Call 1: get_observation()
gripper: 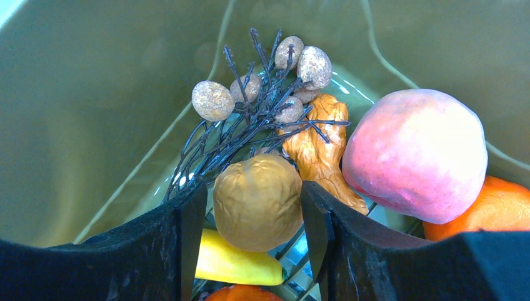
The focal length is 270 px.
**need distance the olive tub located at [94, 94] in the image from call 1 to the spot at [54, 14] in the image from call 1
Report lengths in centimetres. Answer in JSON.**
{"answer_cm": 3.4}

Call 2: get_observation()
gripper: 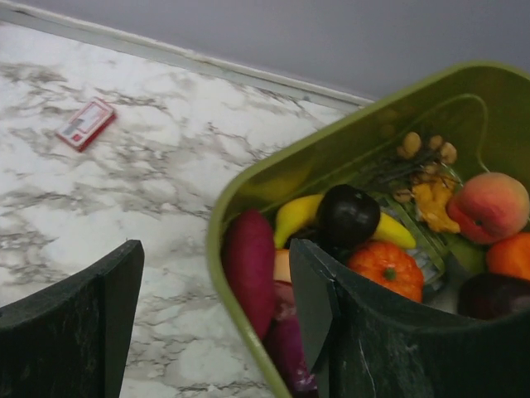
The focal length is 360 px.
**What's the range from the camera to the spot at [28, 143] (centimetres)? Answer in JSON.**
{"answer_cm": 42.5}

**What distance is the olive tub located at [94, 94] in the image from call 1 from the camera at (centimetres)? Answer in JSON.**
{"answer_cm": 10.3}

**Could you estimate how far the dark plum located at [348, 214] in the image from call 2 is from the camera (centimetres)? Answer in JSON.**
{"answer_cm": 35.1}

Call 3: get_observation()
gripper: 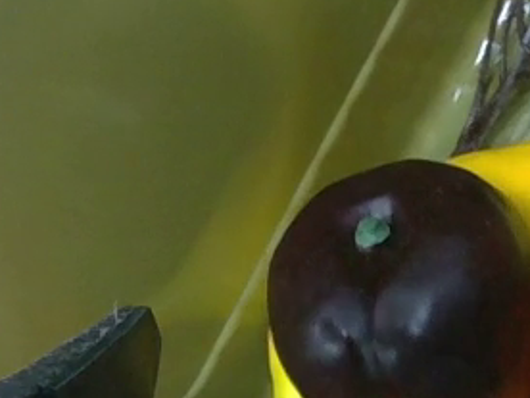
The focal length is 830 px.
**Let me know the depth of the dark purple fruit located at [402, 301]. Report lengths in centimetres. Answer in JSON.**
{"answer_cm": 16.4}

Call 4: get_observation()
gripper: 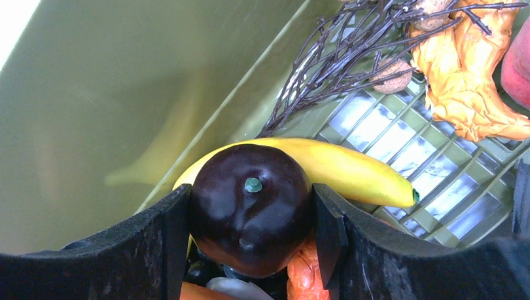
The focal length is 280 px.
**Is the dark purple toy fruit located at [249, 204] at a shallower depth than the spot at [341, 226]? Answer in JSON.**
{"answer": false}

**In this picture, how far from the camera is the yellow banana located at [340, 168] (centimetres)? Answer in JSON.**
{"answer_cm": 15.3}

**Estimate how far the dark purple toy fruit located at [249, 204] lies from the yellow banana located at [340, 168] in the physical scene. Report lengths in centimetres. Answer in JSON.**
{"answer_cm": 6.0}

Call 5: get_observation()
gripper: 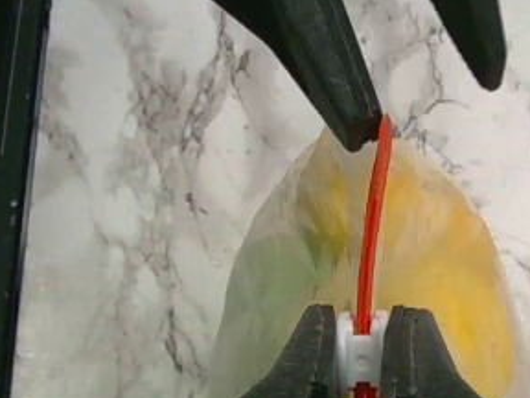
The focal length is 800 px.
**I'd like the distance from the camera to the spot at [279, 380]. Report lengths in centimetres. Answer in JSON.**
{"answer_cm": 10.4}

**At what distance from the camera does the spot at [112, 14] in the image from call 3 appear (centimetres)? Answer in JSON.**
{"answer_cm": 16.1}

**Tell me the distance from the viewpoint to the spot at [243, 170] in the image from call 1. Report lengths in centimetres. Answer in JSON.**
{"answer_cm": 14.9}

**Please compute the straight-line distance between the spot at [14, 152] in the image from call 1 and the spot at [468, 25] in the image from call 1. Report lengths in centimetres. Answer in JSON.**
{"answer_cm": 18.2}

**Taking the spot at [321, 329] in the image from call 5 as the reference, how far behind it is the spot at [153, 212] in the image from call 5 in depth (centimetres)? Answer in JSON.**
{"answer_cm": 27.7}

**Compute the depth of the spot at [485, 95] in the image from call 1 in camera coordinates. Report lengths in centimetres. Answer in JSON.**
{"answer_cm": 13.8}

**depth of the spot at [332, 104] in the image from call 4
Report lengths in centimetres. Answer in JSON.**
{"answer_cm": 19.3}

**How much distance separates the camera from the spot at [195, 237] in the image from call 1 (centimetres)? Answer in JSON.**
{"answer_cm": 12.2}

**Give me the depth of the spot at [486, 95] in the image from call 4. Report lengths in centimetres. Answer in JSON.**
{"answer_cm": 14.2}

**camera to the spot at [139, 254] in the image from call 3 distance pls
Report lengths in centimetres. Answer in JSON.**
{"answer_cm": 20.4}

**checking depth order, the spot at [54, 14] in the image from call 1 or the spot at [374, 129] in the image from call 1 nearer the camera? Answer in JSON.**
{"answer": "spot at [54, 14] in the image from call 1"}

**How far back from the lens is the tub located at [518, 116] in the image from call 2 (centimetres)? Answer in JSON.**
{"answer_cm": 40.1}

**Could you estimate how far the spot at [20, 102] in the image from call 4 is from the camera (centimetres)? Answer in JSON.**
{"answer_cm": 8.8}

